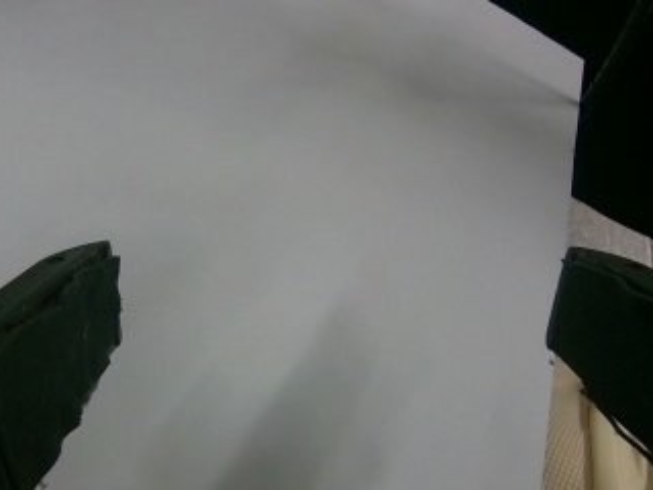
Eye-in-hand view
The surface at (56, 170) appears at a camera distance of 16.1 centimetres.
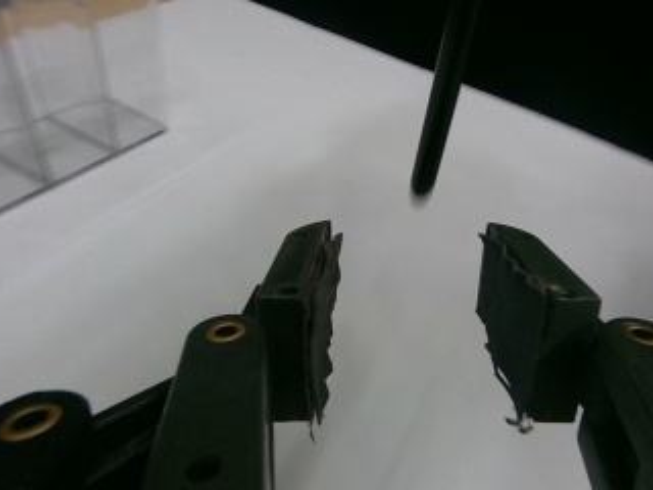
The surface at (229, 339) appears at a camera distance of 7.1 centimetres.
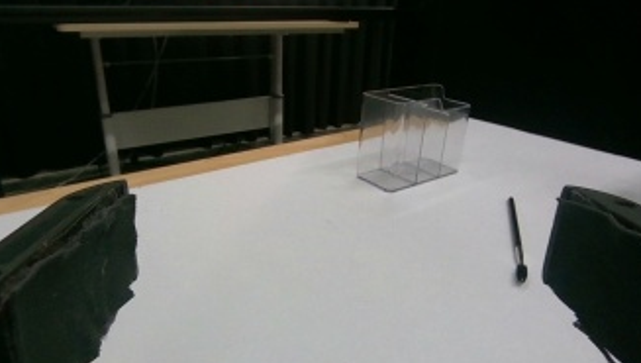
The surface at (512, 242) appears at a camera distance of 39.4 centimetres.
